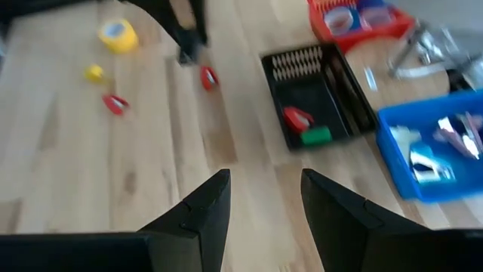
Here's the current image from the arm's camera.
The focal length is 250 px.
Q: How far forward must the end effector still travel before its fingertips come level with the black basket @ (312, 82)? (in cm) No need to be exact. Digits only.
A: 29
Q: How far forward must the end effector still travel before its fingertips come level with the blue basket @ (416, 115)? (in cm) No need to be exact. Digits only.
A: 20
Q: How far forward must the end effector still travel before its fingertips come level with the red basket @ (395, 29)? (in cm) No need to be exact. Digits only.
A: 30
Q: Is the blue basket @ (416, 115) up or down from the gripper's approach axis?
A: down
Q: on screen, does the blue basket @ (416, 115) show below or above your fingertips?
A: above
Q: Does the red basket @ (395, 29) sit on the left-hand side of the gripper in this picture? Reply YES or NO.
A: NO
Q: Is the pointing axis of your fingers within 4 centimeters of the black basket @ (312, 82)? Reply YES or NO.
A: NO
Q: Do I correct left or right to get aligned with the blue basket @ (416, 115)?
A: right
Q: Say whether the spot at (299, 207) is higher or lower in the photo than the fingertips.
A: lower
